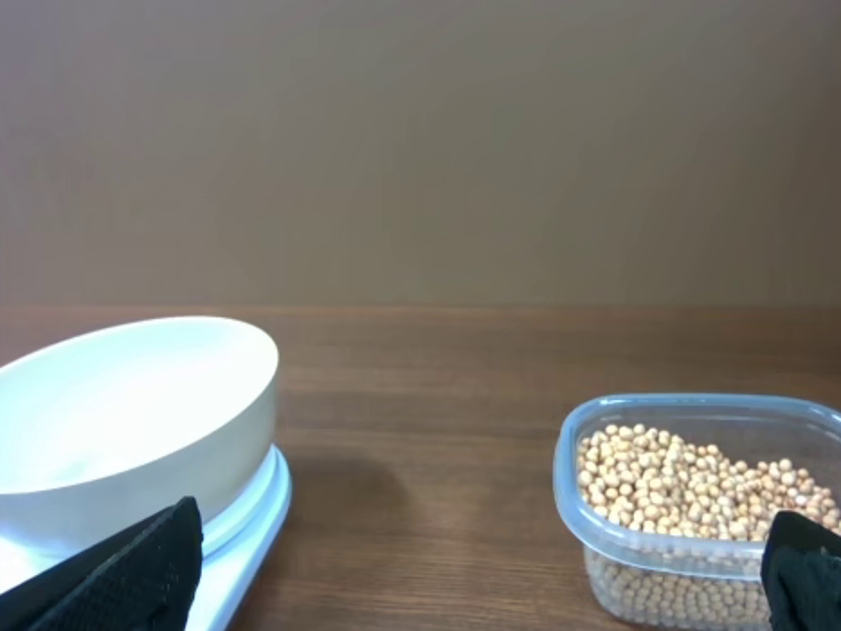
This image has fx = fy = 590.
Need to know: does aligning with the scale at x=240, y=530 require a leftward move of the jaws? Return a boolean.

True

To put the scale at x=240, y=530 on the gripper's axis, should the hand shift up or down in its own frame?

Down.

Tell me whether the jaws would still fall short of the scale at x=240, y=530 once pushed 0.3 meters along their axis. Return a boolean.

False

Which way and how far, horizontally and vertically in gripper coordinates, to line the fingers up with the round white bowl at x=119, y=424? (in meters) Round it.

0.23 meters to the left; 0.14 meters down.

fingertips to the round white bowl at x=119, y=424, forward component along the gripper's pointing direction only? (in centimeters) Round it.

24 centimeters.

